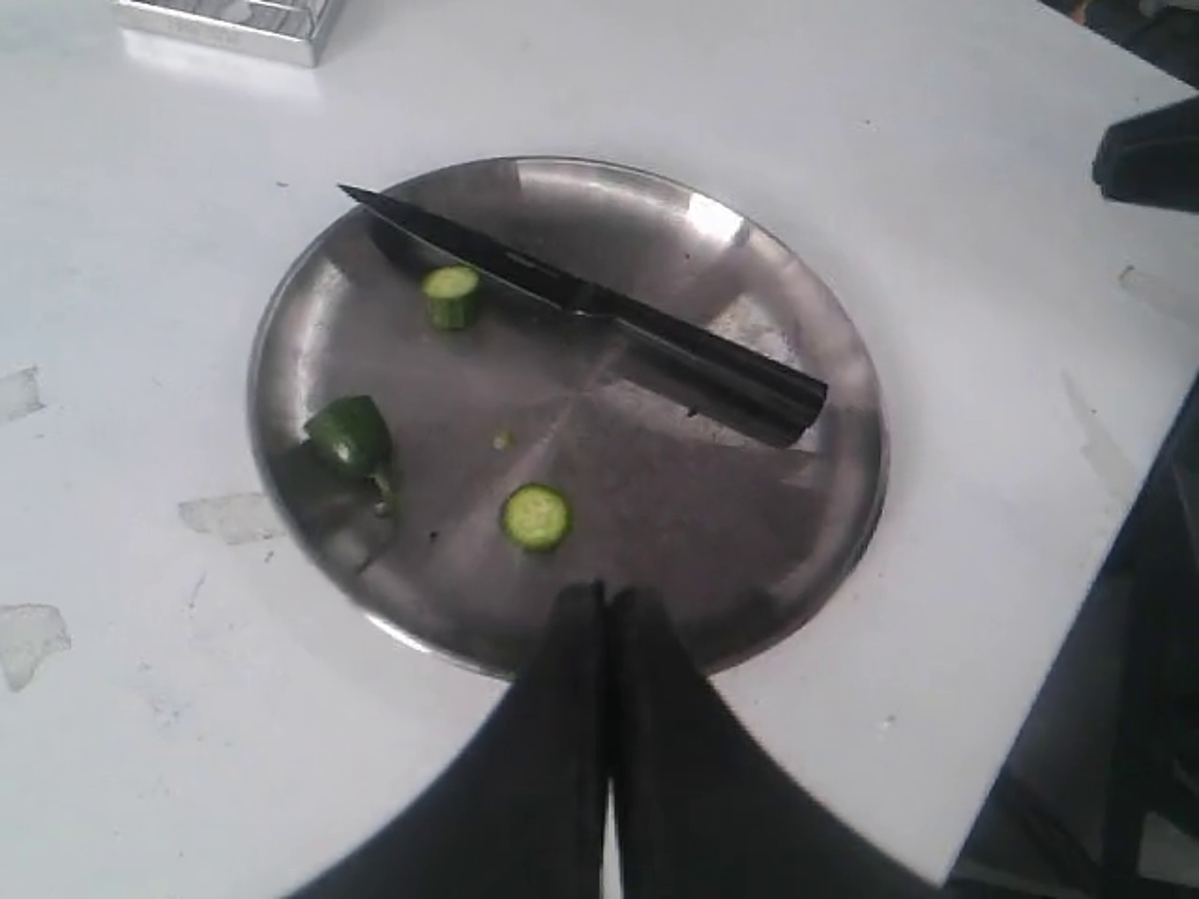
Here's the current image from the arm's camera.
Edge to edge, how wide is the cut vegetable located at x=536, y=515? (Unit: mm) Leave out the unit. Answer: 24
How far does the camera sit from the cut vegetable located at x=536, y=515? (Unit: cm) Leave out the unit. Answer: 34.5
